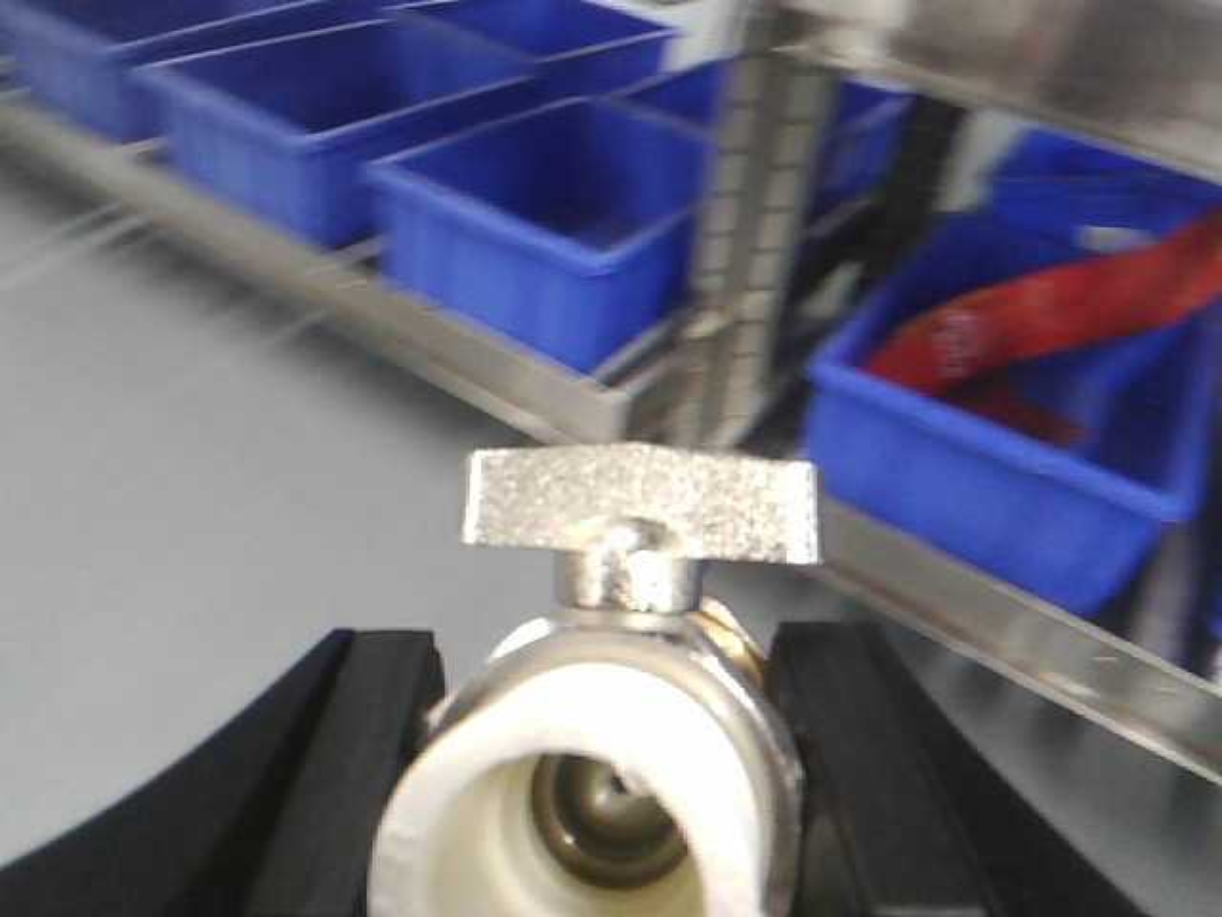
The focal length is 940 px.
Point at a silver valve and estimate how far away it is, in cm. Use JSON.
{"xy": [634, 514], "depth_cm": 10.0}
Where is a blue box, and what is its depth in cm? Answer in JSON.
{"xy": [569, 256], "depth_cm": 96.1}
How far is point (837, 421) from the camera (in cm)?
100.5
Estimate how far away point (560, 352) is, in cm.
107.6
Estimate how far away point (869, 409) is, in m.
0.917
